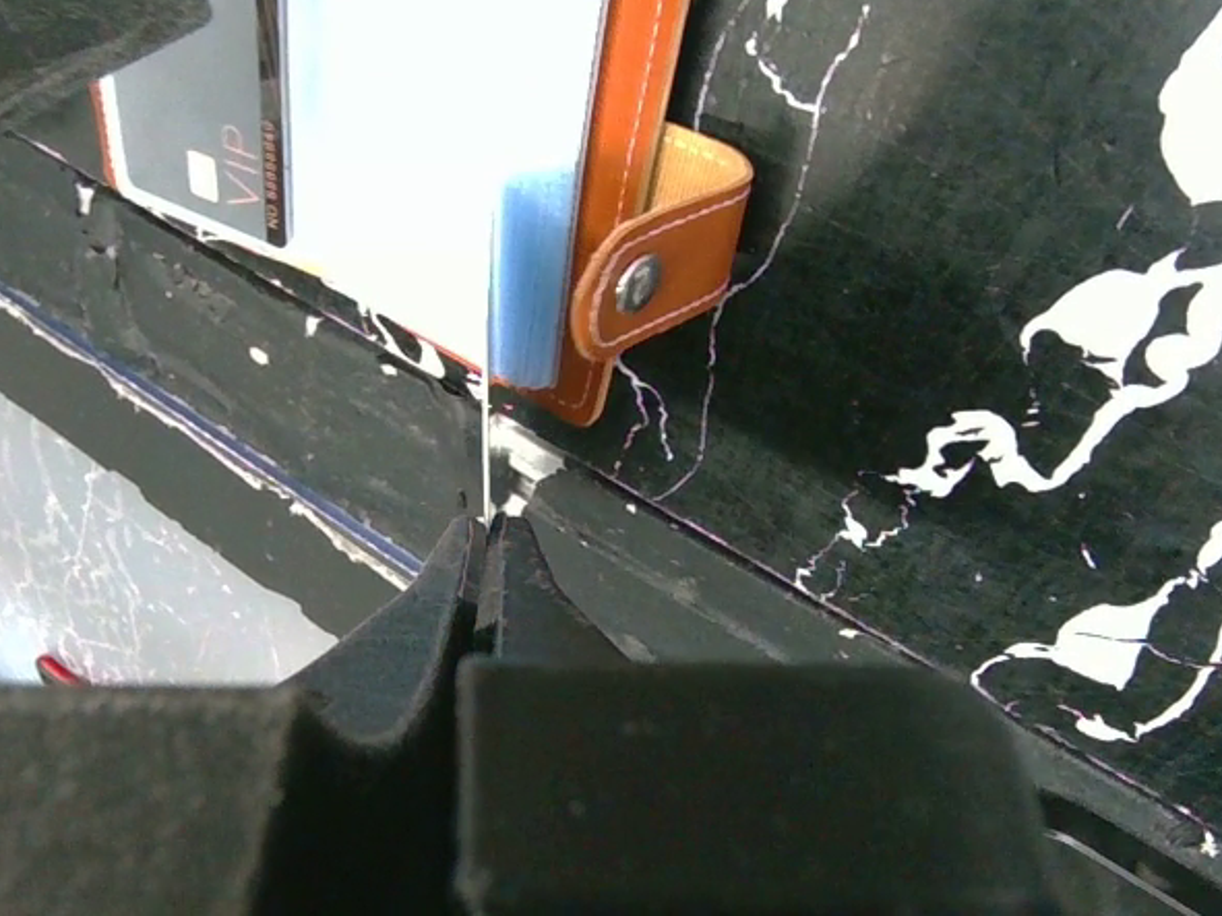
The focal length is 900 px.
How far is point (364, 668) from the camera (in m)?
0.084
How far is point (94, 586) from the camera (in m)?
0.407
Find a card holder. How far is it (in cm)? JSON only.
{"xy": [664, 176], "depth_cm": 15.2}
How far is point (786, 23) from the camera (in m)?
0.140
